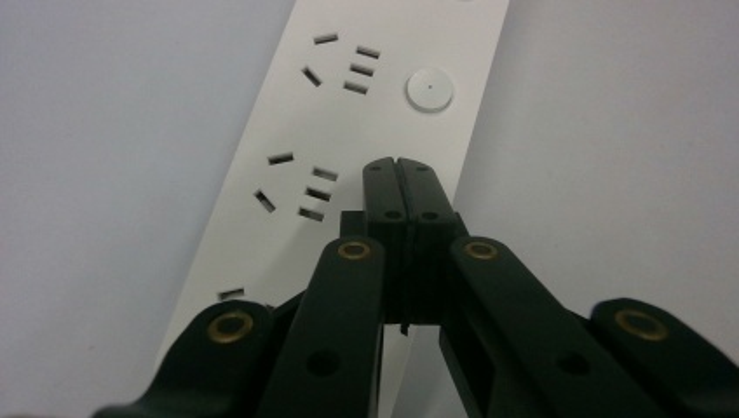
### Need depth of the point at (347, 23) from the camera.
4.8 in.

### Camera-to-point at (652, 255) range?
5.4 in.

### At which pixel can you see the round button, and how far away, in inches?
(429, 87), 4.6 in

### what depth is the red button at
Not in view.

